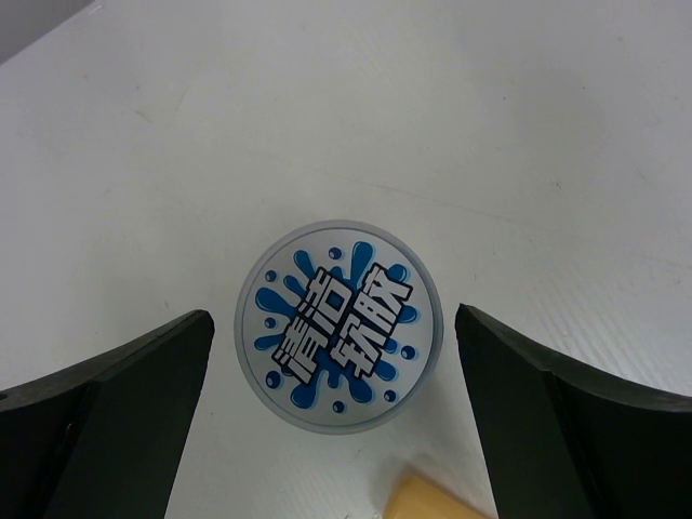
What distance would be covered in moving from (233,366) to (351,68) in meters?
0.161

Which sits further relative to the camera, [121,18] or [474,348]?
[121,18]

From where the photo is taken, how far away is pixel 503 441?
10.6 centimetres

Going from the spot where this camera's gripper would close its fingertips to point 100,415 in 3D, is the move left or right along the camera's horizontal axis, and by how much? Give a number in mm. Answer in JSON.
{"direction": "left", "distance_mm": 43}

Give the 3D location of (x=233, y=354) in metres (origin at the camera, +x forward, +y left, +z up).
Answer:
(0.202, 0.055, -0.043)

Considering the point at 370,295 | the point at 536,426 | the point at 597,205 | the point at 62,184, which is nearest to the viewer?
the point at 536,426

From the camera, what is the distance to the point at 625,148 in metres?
0.187

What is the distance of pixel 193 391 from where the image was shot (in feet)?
0.428

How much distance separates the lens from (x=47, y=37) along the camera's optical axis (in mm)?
265

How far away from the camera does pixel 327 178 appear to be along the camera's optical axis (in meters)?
0.211

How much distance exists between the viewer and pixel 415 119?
0.684ft

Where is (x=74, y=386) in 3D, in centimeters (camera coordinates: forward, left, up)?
(8.1, 5.3, -2.4)

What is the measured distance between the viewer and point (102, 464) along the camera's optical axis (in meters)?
0.083

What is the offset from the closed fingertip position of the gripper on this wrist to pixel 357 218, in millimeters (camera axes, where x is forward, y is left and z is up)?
(55, -10, 40)

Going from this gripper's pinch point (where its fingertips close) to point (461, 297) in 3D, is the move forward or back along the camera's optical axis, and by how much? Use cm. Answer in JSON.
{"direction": "forward", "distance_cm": 3.9}

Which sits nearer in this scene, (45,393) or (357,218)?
(45,393)

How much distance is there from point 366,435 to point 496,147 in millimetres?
143

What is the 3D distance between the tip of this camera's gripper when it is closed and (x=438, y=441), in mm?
76

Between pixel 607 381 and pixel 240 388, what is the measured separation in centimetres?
15.8

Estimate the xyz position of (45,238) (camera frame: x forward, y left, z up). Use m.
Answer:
(0.236, 0.169, 0.014)

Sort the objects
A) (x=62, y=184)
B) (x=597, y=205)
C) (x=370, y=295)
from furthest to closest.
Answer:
(x=62, y=184)
(x=597, y=205)
(x=370, y=295)

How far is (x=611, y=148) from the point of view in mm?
189

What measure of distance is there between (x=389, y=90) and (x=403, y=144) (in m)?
0.031

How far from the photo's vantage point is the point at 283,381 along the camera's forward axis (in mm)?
126

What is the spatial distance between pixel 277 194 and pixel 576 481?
0.176 meters

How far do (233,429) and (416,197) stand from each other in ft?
0.450

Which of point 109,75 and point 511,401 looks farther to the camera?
point 109,75
